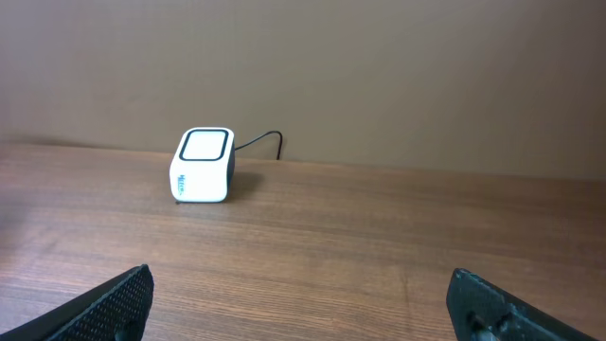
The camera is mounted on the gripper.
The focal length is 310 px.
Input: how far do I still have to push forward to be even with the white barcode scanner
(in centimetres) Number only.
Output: 36.7
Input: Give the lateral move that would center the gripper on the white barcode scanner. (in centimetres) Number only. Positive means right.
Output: -15.4
